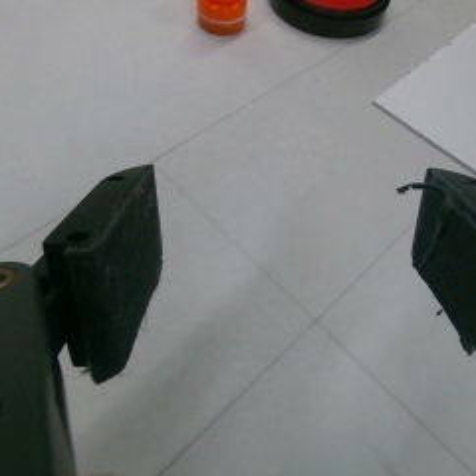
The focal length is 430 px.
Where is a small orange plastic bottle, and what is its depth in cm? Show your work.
Position in the image: (223, 22)
Opposite edges: (199, 17), (244, 17)
Size in the image = 244 - 199 = 45 px
Real size ≈ 2.3 cm
Distance from the camera = focal length * real size / size in the image = 430 * 2.3 / 45 = 22.0 cm
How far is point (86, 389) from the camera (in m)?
0.124
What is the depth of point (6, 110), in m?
0.176
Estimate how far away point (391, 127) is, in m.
0.197
